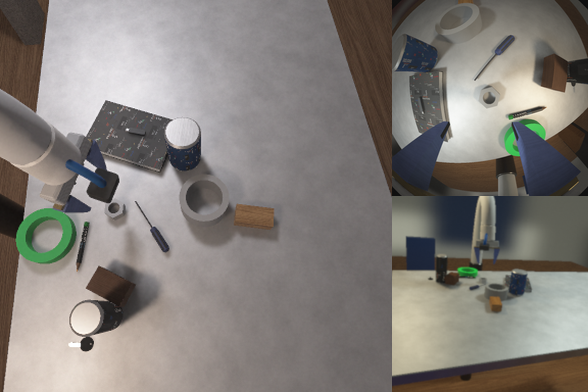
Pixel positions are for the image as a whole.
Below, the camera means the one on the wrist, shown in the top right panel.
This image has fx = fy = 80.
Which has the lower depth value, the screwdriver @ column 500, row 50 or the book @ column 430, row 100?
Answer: The screwdriver.
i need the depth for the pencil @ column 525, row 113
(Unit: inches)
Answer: ~7 in.
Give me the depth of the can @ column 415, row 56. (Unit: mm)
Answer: ~94 mm.
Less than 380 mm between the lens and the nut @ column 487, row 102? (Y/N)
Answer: Y.
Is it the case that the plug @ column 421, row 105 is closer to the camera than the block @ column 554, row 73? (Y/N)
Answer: N.
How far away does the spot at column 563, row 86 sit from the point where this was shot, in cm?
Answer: ~12 cm.
